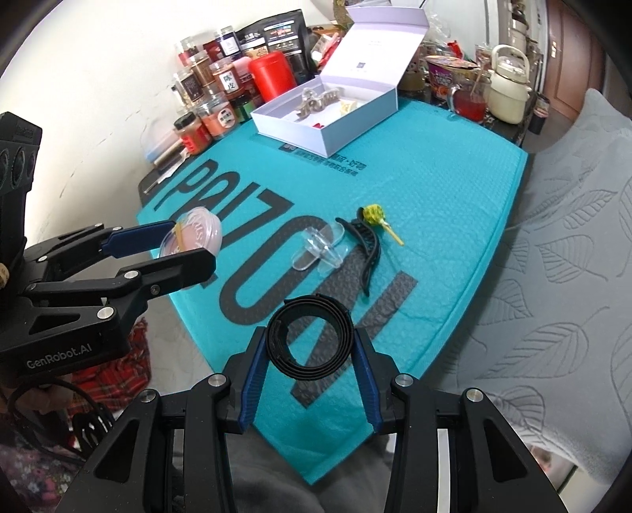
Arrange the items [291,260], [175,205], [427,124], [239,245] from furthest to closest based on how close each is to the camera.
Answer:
[175,205]
[427,124]
[239,245]
[291,260]

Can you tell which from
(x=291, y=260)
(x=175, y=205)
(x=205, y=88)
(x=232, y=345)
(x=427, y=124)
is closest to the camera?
(x=232, y=345)

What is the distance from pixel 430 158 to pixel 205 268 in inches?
14.41

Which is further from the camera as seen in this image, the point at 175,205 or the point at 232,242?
the point at 175,205

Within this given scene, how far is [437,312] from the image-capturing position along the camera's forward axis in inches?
8.69

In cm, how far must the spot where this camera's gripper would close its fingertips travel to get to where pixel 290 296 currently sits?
14.6

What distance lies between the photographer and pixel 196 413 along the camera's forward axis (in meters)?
0.059

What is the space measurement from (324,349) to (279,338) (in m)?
0.131

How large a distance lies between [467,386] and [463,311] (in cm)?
14.9

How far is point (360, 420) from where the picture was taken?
0.609ft

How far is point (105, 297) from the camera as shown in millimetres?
73

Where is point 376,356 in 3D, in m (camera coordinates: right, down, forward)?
(0.027, 0.036, 0.092)

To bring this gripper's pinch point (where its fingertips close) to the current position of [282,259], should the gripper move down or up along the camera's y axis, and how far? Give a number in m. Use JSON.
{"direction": "up", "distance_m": 0.049}

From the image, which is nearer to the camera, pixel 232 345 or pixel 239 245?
pixel 232 345

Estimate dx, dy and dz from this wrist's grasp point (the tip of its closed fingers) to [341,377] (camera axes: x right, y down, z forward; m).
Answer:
(0.028, 0.066, 0.084)

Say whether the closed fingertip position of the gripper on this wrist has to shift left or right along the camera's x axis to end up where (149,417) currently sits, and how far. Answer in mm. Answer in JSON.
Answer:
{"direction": "left", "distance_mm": 52}

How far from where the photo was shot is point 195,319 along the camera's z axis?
11.30 inches

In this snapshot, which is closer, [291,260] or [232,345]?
[232,345]

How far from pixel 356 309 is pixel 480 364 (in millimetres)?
219

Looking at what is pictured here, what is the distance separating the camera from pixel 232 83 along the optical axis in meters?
0.463

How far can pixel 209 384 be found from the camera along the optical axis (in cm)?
7.3

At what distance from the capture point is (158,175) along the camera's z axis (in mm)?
559

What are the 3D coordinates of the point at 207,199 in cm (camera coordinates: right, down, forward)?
(-19.1, -13.0, 41.1)

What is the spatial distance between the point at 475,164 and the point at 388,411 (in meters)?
0.392

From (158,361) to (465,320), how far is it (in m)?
0.800

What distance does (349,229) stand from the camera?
0.287 metres

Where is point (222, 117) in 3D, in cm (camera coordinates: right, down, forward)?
(-21.9, -37.5, 48.8)
